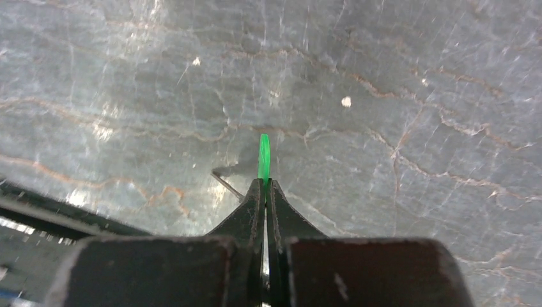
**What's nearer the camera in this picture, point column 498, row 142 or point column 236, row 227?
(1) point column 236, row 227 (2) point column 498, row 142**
(1)

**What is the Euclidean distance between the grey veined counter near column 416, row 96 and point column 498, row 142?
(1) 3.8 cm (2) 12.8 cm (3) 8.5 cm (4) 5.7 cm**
(3)

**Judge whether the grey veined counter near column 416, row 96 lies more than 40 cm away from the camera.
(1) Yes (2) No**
(2)

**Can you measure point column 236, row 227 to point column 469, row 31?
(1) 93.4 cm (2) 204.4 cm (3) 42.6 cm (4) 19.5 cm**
(4)

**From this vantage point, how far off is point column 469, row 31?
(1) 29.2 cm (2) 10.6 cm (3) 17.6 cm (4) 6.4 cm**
(3)

